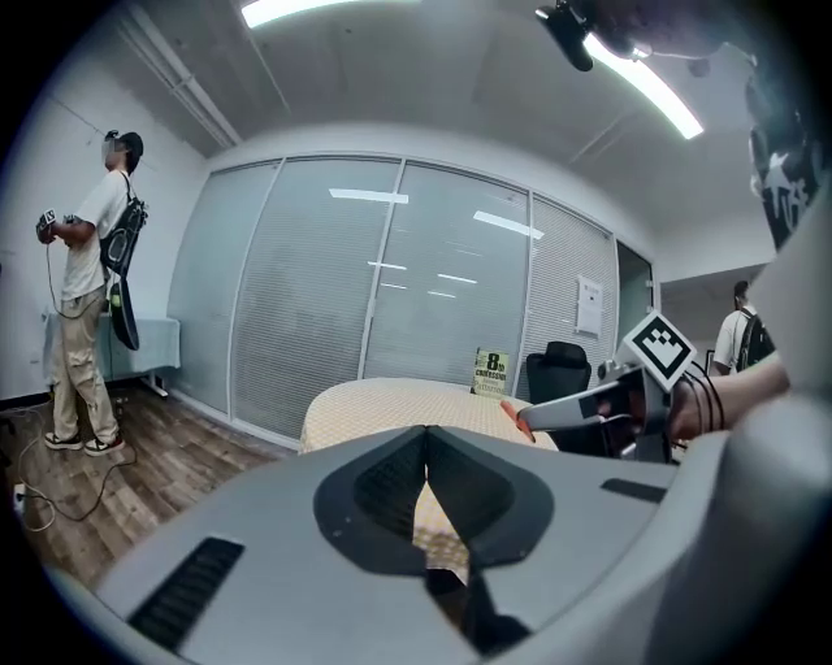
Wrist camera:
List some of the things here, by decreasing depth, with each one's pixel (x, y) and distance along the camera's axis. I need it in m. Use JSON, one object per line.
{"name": "white paper sheet", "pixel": [589, 292], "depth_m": 1.384}
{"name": "black office chair", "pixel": [563, 370], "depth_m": 1.197}

